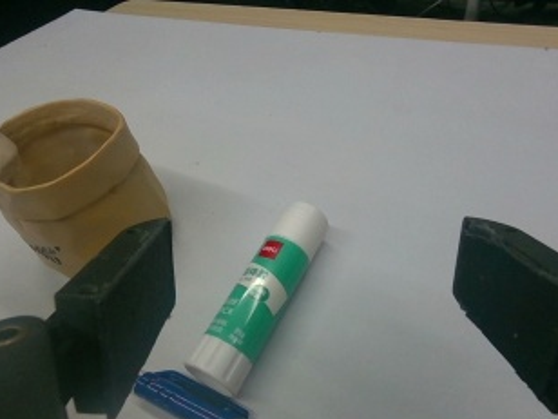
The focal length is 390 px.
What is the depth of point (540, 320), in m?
0.071
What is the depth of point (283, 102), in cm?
31.6
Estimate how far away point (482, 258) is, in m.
0.086
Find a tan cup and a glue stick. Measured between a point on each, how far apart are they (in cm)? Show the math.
Tan cup: at (82, 191), depth ≈ 16.9 cm
Glue stick: at (218, 365), depth ≈ 15.2 cm
Difference across the image ≈ 9.2 cm
Depth difference = 16.9 - 15.2 = 1.7 cm
Straight-line distance = √(difference across the image² + depth difference²) = √(9.2² + 1.7²) = 9.4 cm
